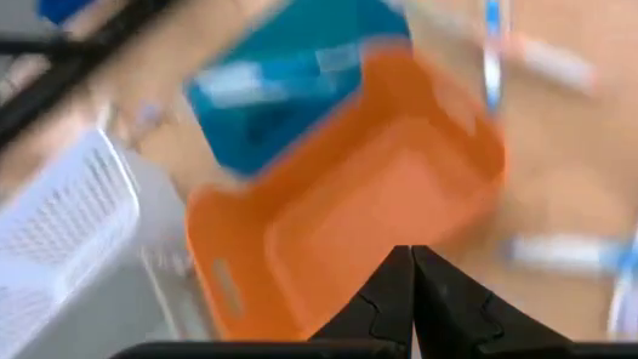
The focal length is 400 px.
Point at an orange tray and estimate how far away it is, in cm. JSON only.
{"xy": [388, 178], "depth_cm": 32.3}
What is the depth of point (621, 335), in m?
0.227
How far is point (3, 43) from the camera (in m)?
0.492
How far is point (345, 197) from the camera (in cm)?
33.0
